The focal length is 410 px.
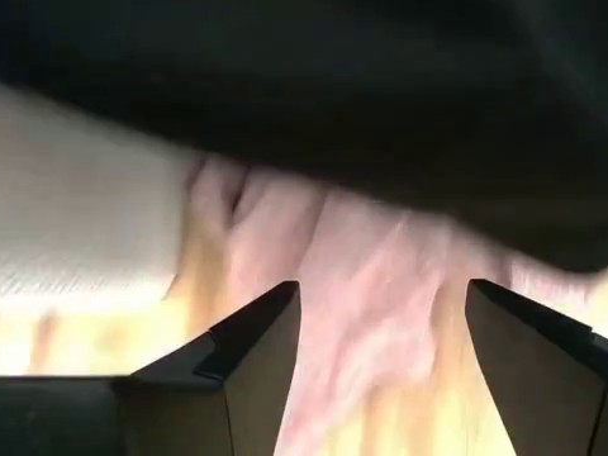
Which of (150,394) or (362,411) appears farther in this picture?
(362,411)

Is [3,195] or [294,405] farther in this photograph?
[294,405]

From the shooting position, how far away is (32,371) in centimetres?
27.7

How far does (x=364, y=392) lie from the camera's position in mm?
236

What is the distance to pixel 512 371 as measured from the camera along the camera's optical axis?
0.078 metres

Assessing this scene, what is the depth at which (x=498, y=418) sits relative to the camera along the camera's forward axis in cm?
21.6

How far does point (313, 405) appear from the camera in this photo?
0.775ft

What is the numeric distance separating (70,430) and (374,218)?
20.9cm

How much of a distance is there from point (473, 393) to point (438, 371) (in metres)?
0.021

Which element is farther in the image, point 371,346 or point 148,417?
point 371,346

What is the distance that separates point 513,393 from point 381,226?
16.2 cm

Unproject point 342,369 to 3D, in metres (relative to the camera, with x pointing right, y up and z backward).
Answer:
(0.023, -0.081, -0.234)

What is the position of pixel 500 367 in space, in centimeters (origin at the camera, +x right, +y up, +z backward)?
(4.2, -3.0, -8.3)

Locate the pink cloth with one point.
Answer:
(359,291)

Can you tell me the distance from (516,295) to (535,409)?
2.6 centimetres

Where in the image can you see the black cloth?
(435, 115)

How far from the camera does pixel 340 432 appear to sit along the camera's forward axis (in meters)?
0.235

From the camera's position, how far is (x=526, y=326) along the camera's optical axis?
0.238 ft

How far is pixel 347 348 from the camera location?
235 mm
